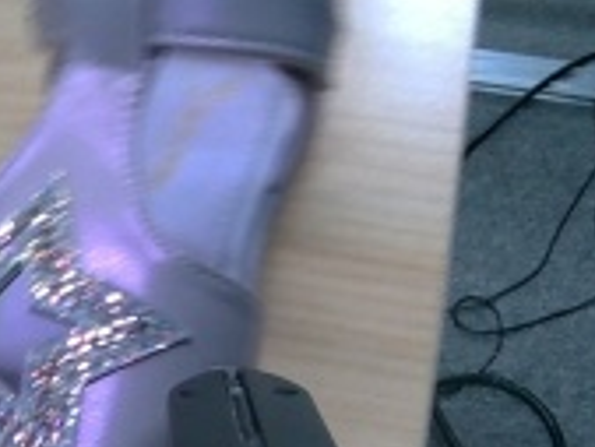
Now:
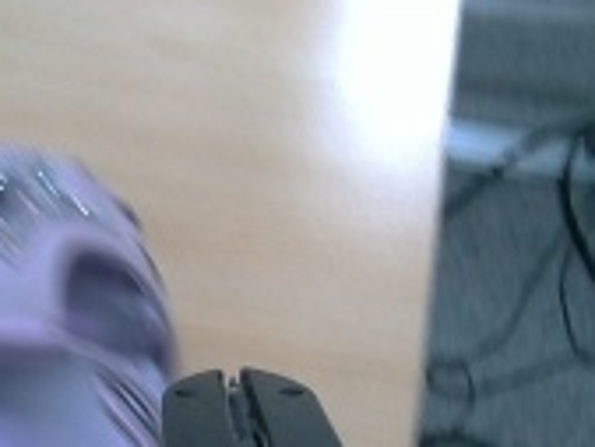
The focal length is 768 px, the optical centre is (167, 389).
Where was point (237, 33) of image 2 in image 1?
out of view
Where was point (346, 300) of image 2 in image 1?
[360, 188]
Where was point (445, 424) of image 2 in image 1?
[471, 364]
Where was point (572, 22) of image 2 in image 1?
out of view
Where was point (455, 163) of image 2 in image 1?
[483, 86]
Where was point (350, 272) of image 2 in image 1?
[364, 156]
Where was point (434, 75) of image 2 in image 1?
out of view
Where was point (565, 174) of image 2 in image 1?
out of view
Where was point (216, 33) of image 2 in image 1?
out of view
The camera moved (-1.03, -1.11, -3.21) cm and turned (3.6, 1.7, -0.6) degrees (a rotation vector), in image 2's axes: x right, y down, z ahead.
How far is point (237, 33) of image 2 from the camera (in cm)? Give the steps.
Match in image 1: out of view, so can't triangulate
Depth by eye ≈ 31.3 cm
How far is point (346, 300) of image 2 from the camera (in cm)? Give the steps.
Match in image 1: (360, 188)
Lens distortion: small
With the camera's turn undone = (360, 188) rotated by (-3.6, -1.7, 0.6) degrees = (335, 242)
Disparity in y = 242 - 300 = -58 px
Pixels from centre = 242 - 389 = -147 px
Depth = (focal length · move down - pixels from centre · move ahead) / disparity = (768 · (-1.11) - (-147) · (-3.21)) / (-58) = (-852.48 - 471.87) / (-58) = -1324.35 / (-58) = 22.8 cm
